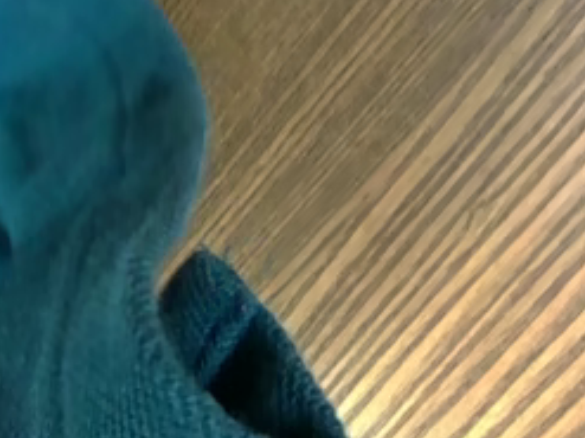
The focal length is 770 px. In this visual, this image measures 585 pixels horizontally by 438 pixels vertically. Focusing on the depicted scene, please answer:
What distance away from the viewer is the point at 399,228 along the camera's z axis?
0.221 meters

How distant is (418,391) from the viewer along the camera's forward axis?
22.8 cm

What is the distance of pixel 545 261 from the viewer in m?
0.220

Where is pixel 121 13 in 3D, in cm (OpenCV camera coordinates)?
(-4.7, -5.7, 21.2)

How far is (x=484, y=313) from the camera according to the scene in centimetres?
22.3

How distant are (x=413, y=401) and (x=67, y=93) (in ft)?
0.436

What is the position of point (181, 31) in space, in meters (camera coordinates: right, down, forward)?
(-0.031, -0.052, 0.215)

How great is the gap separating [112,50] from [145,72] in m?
0.011

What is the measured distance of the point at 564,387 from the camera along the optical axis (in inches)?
8.87

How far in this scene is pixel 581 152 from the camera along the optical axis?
0.216 meters

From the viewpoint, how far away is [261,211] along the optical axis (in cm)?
22.2

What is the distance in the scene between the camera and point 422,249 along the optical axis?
22.2 centimetres

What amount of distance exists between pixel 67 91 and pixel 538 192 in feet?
0.426

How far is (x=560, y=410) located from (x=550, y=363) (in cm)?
1.4

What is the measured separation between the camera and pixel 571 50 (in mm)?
212

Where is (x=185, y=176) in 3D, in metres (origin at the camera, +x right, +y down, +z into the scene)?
(-0.030, -0.012, 0.217)

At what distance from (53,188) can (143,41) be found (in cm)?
4.9

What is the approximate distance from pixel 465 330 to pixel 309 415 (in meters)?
0.132
